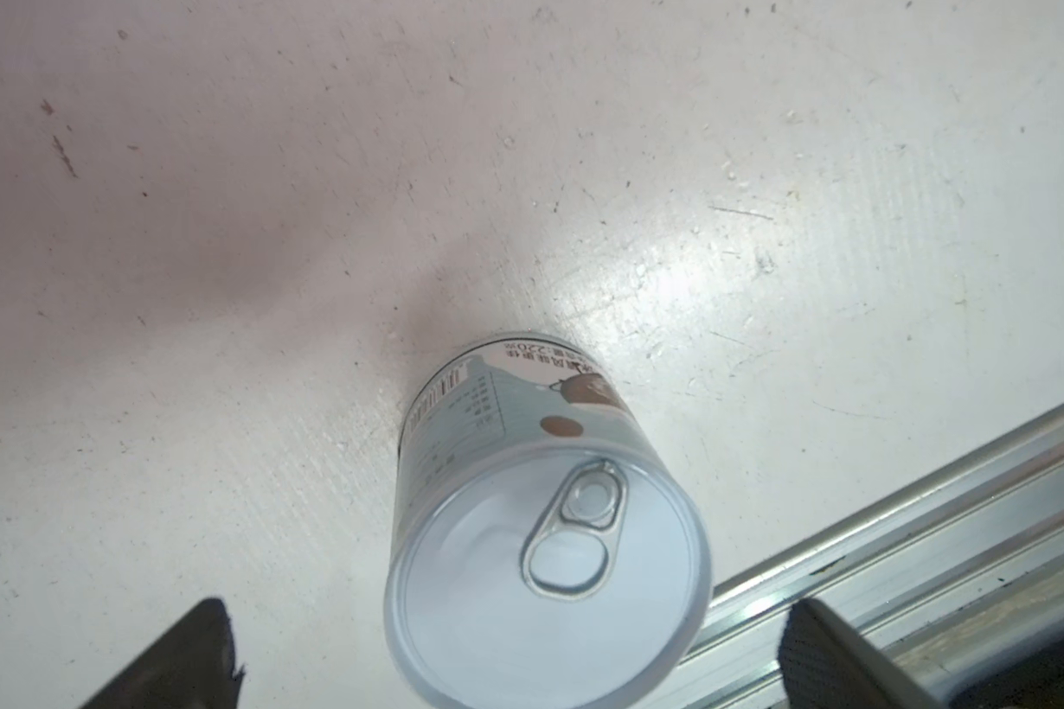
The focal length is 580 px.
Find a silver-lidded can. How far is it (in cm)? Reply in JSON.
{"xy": [546, 597], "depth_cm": 13.1}
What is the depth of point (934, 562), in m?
0.227
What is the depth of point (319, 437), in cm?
17.8
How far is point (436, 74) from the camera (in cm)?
15.6
